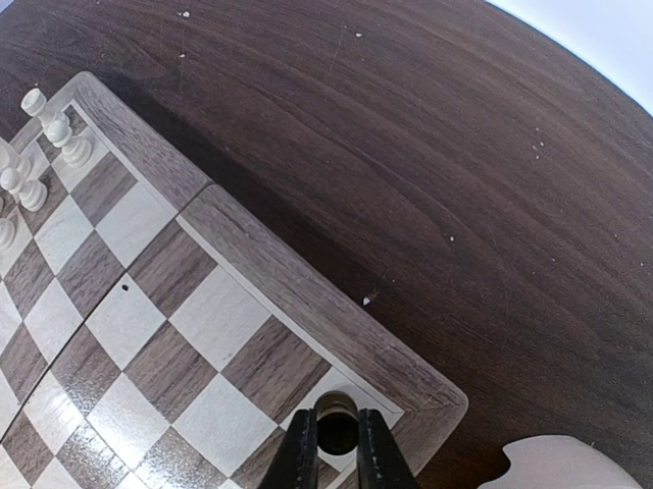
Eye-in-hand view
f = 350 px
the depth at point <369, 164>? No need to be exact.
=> Approximately 18 centimetres.
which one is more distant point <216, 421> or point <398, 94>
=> Point <398, 94>.
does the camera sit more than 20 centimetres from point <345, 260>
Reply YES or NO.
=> NO.
